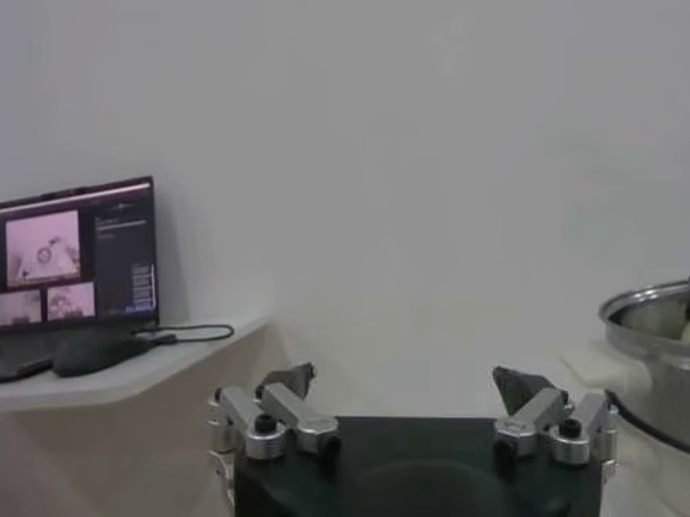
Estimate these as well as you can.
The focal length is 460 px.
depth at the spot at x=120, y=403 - 0.891 meters.
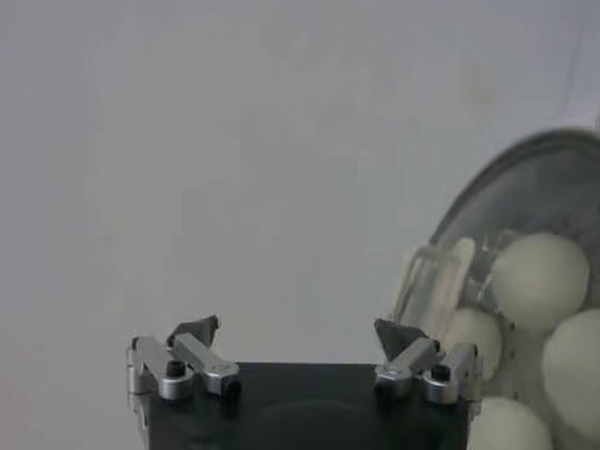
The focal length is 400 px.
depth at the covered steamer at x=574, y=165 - 0.316 meters.
